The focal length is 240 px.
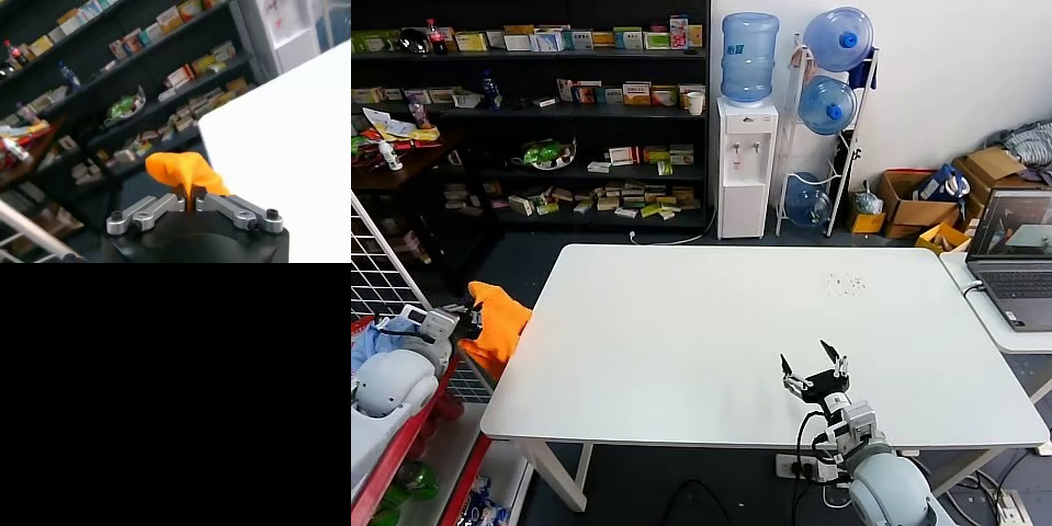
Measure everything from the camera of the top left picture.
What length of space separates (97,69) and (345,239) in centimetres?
178.5

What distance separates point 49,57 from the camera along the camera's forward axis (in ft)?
5.520

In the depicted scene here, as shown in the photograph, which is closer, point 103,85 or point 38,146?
point 38,146

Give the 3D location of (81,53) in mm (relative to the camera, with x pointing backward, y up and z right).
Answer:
(-1689, 560, -672)

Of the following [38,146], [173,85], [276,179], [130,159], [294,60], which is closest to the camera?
[276,179]

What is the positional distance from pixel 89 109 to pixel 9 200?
1.122m

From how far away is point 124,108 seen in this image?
1.698 metres

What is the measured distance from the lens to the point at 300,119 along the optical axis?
0.451 metres

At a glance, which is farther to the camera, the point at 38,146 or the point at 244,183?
the point at 38,146

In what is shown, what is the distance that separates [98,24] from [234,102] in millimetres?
1368

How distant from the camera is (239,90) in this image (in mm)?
1889

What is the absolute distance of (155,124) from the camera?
2063 mm

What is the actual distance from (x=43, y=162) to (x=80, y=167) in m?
0.322

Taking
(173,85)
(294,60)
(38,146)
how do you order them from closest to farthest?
(38,146) < (294,60) < (173,85)

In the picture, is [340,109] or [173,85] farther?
[173,85]

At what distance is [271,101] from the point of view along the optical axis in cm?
53.5

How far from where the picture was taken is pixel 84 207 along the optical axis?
2.009m

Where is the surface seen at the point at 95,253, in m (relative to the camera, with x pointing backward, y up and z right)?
(-1.591, -0.835, -0.550)

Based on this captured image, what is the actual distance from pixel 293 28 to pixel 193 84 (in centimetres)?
69.3

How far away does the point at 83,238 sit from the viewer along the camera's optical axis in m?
1.747

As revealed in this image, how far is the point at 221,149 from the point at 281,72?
1273mm

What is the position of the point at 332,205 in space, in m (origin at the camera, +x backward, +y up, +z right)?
(-0.309, -0.098, 0.207)

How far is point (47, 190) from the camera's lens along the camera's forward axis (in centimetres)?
139.8
